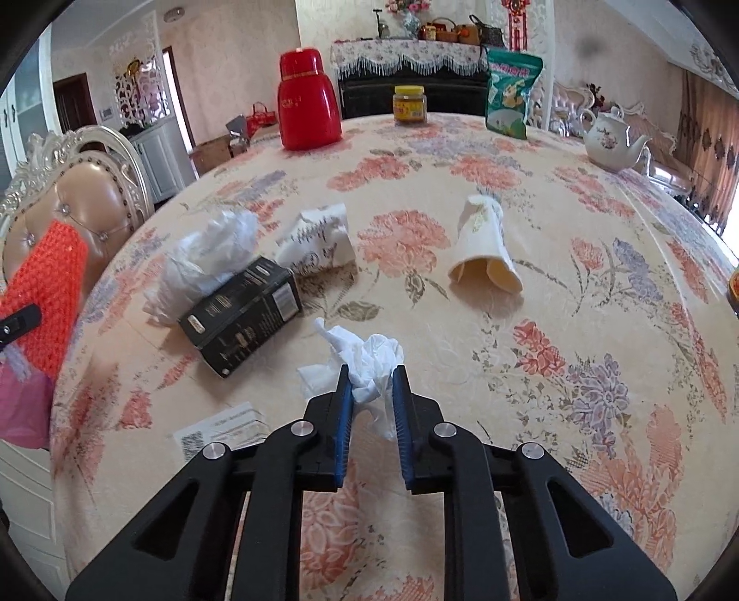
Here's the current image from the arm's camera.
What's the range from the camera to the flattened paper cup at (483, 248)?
0.197 meters

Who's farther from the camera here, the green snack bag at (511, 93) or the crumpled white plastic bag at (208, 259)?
the green snack bag

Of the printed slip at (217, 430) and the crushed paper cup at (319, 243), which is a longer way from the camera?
the crushed paper cup

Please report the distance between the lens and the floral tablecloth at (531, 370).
0.167 meters

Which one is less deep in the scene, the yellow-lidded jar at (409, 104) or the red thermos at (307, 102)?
the red thermos

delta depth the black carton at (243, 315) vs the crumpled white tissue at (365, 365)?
0.038 meters

